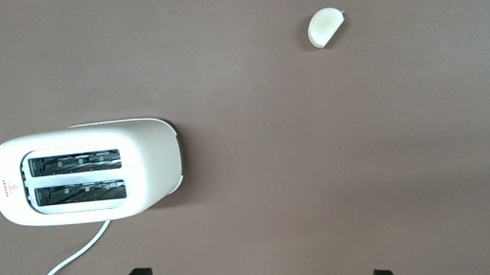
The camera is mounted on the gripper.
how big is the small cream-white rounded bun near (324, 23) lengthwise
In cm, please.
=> 6.4 centimeters.
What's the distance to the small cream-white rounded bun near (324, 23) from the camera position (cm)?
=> 59.0 centimeters.
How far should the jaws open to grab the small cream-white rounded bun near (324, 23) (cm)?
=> 4.1 centimeters.
